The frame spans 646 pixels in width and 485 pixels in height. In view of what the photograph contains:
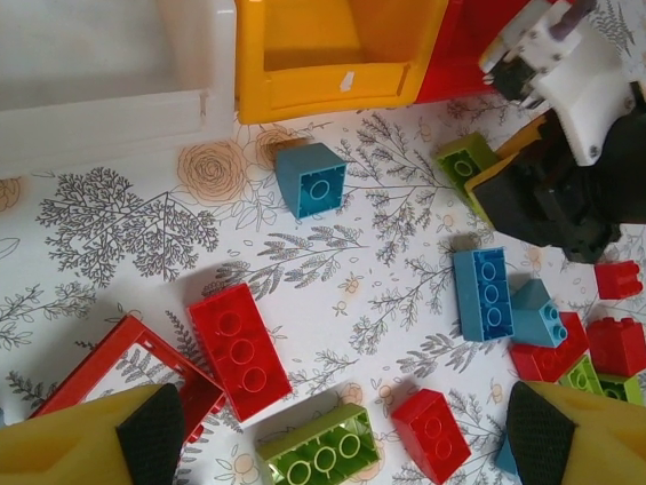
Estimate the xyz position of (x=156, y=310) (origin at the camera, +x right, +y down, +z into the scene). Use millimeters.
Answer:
(-87, 36, 235)

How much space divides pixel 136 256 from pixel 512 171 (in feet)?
0.68

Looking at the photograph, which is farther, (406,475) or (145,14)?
(406,475)

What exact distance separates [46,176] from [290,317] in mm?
147

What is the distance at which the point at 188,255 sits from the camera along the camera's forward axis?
0.24 metres

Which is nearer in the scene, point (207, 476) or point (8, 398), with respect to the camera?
point (8, 398)

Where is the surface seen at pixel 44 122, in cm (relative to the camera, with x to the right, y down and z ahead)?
(-11.4, -4.9, 18.3)

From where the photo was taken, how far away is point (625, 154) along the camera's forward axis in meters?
0.21

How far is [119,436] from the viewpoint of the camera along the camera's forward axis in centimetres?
7.1

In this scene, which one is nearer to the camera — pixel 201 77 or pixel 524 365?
pixel 201 77

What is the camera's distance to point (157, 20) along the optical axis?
0.25 metres

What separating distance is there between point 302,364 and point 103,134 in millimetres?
162

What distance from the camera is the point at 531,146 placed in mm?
245

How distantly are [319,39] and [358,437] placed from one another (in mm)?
252

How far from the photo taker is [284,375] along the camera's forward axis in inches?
9.34

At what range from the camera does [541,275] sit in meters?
0.37

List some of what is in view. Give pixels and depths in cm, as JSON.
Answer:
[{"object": "yellow container", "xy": [333, 34], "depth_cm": 29.8}, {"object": "blue lego", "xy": [311, 179], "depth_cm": 25.8}]

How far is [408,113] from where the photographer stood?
32.4 cm
